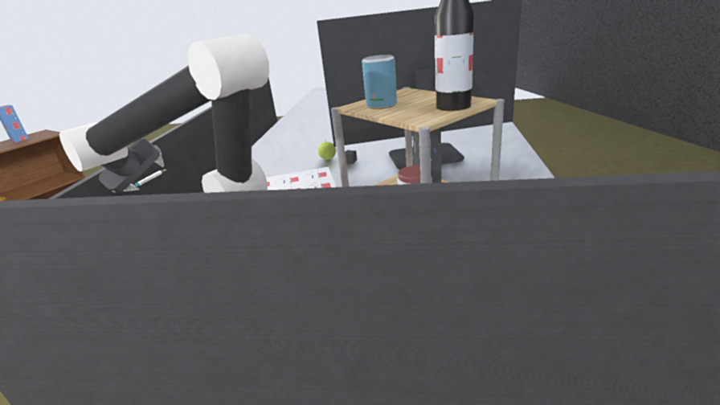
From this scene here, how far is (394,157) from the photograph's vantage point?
130.7cm

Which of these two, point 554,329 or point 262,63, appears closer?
point 554,329

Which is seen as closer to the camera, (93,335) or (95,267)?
(95,267)

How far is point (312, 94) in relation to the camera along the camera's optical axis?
2398 mm

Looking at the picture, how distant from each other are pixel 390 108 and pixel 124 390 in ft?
2.40

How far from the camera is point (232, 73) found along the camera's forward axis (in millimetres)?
582

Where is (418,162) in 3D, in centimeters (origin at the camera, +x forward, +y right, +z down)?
(101.8, 14.9, -10.2)

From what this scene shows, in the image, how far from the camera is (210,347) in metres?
0.53

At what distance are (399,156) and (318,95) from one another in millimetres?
1210

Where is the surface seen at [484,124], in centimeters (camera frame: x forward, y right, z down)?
(128.9, 40.4, -25.4)

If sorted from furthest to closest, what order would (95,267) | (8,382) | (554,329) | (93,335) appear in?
(8,382), (93,335), (95,267), (554,329)

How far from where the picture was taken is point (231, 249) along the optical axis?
1.466 ft

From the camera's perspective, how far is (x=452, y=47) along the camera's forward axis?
31.12 inches

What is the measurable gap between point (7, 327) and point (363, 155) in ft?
3.37

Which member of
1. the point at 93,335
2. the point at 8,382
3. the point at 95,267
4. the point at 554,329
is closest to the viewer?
the point at 554,329

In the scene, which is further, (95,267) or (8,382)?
(8,382)

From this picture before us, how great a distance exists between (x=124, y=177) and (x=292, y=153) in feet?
2.08

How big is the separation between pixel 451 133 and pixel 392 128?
342 mm

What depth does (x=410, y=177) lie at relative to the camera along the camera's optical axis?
0.91 m

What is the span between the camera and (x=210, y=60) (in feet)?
1.86

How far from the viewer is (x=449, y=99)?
83.9cm

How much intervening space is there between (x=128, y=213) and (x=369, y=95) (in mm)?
609

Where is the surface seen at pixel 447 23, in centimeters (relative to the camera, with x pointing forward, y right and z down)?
(77.4, 17.1, -34.7)
